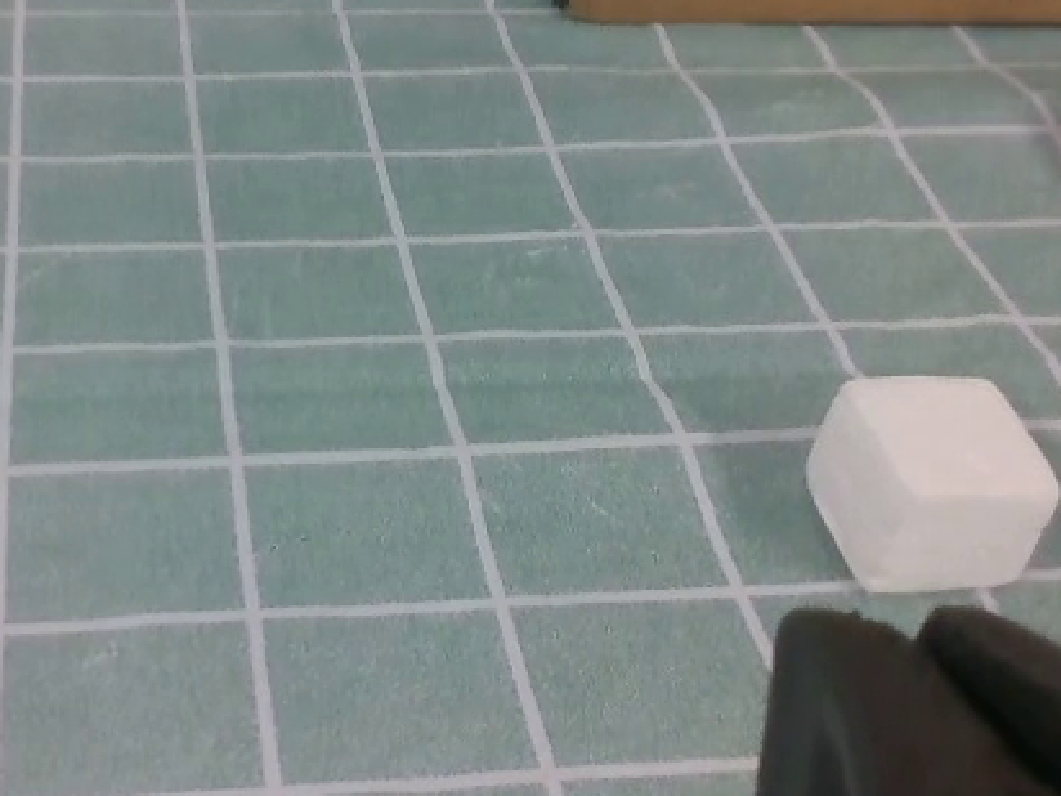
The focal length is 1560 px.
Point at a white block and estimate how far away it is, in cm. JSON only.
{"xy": [933, 483], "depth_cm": 29.0}
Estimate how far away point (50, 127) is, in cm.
41.8
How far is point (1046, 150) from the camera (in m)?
0.421
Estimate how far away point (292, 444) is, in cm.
33.0
